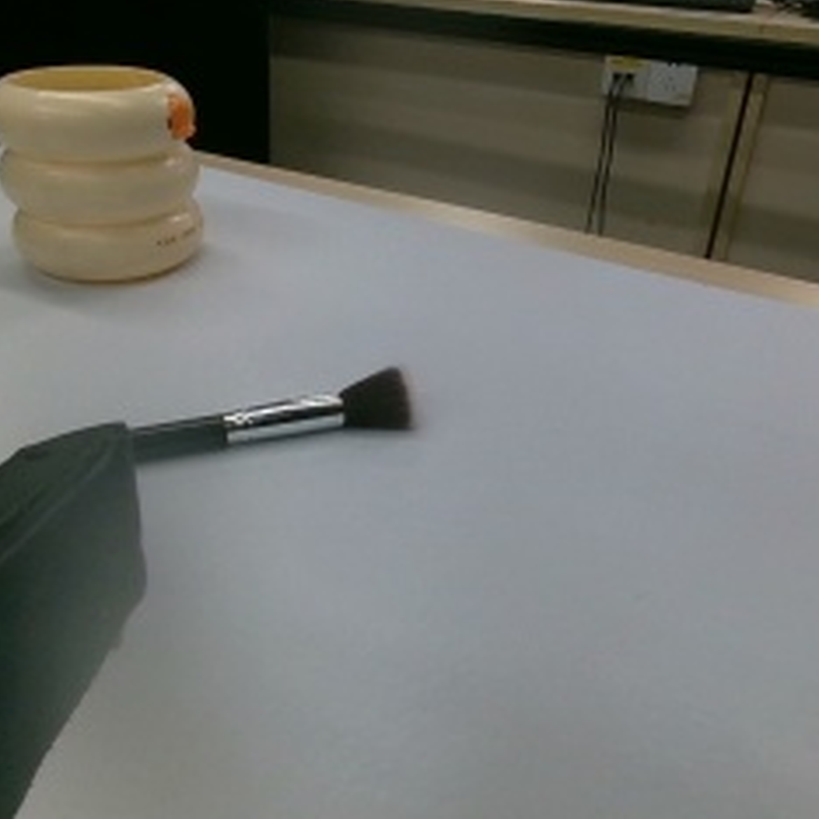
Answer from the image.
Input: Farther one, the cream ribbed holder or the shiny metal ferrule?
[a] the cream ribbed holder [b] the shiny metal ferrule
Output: [a] the cream ribbed holder
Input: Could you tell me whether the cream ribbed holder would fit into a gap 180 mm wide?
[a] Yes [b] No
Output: [a] Yes
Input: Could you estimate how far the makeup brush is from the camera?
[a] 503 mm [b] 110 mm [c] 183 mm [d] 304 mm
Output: [d] 304 mm
